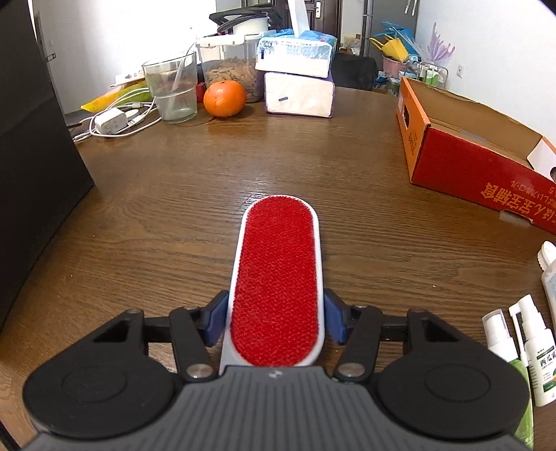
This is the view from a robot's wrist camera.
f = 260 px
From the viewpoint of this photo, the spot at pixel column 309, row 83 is 319 mm away.
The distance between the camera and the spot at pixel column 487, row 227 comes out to 209 mm.
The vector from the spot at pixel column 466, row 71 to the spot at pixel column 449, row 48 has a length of 376 mm.
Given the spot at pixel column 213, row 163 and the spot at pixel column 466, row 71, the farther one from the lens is the spot at pixel column 466, row 71.
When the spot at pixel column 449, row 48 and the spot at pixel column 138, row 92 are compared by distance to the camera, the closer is the spot at pixel column 138, row 92.
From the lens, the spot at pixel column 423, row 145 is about 212 mm away.
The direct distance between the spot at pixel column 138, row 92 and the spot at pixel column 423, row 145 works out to 499 mm.
